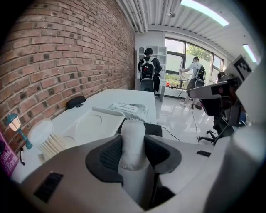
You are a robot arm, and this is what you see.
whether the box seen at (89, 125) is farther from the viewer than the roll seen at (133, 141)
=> Yes.
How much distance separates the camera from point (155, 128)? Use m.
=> It's 0.179m away.
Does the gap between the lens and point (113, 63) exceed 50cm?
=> Yes.
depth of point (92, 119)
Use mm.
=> About 172mm.
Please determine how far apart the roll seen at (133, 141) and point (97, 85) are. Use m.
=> About 0.765m.
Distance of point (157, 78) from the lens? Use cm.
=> Looks like 147.1cm.
